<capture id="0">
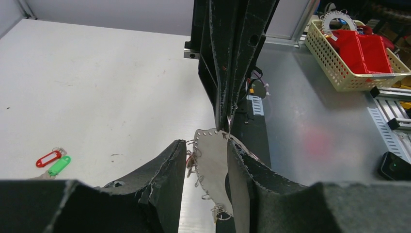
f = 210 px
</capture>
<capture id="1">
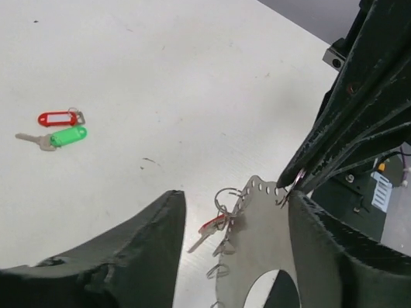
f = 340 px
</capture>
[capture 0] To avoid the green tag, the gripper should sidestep right.
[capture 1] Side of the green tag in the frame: left.
